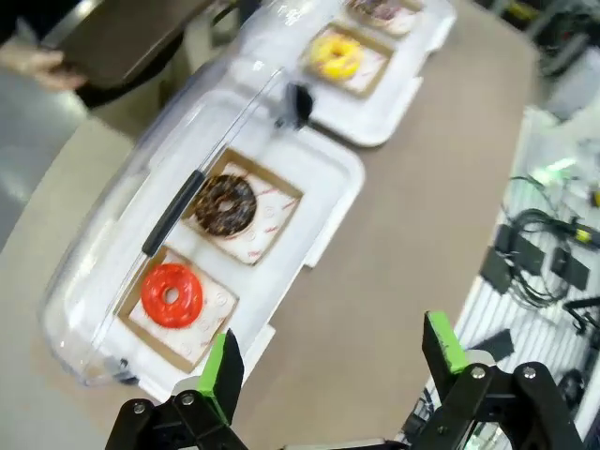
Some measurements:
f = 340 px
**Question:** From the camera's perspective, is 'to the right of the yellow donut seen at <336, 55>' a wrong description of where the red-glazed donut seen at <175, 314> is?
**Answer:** yes

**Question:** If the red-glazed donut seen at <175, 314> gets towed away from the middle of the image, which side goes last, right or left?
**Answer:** right

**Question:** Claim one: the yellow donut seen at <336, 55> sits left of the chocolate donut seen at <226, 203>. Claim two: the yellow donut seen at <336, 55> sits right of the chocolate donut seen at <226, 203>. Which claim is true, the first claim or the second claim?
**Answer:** the second claim

